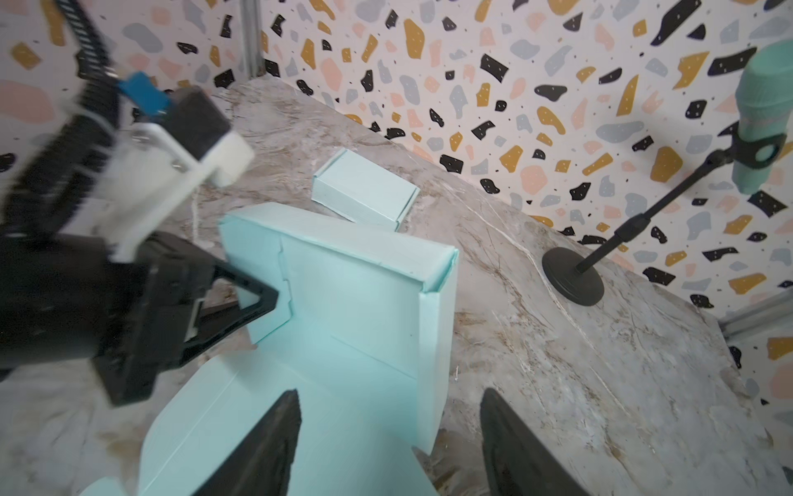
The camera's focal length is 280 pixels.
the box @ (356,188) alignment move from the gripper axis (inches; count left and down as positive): 1.9, 1.5
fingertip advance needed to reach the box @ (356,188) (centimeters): 37.8
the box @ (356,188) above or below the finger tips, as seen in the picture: above
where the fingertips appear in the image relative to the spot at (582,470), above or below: above
